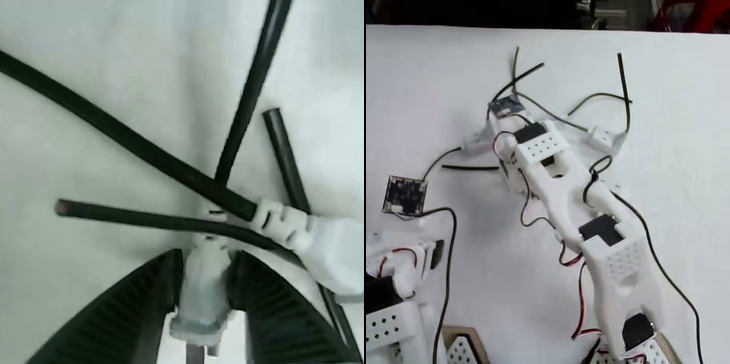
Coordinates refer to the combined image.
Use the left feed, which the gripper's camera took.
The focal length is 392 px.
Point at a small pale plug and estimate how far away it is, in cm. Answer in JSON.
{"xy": [201, 297], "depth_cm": 11.3}
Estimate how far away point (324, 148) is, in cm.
11.3
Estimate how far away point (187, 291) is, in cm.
11.5
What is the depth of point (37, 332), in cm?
14.2
